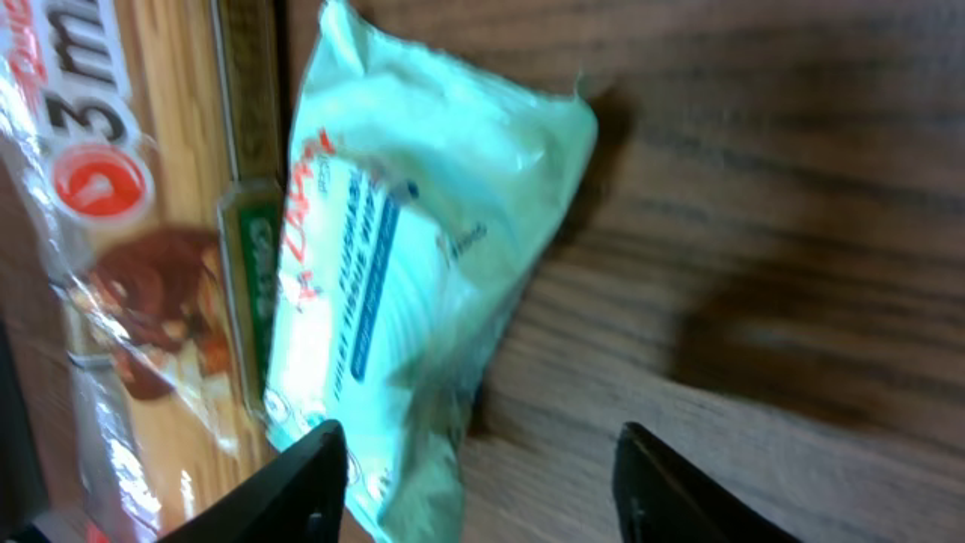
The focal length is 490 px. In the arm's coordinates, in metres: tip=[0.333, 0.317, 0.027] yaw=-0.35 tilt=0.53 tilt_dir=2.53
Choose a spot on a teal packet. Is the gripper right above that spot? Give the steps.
Teal packet: at (441, 153)
Going straight down, the gripper lands at: (547, 371)
Offset right in the picture ≈ -0.019 m
Offset up in the picture ≈ 0.055 m
Picture right, in the arm's axes = (cos(yaw), sin(yaw)) = (cos(-0.35), sin(-0.35)) = (0.939, -0.343)
Picture up, in the arm's axes = (-sin(yaw), cos(yaw)) = (0.343, 0.939)
Move = offset right × picture right + offset up × picture up = -0.019 × (0.939, -0.343) + 0.055 × (0.343, 0.939) = (0.001, 0.058) m
Goal = tip + move = (0.333, 0.317) + (0.001, 0.058) = (0.334, 0.375) m
Length of the move = √(0.001² + 0.058²) = 0.058 m
Lined up (within 0.02 m)? 0.058 ≥ 0.02, so no
